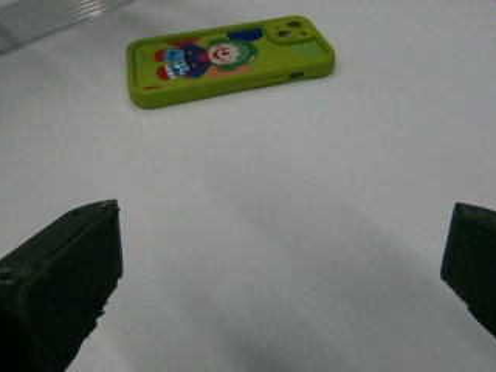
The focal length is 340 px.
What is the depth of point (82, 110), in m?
0.238
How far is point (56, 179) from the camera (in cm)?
19.9
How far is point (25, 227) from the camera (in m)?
0.178
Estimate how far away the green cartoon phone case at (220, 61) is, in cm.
24.9
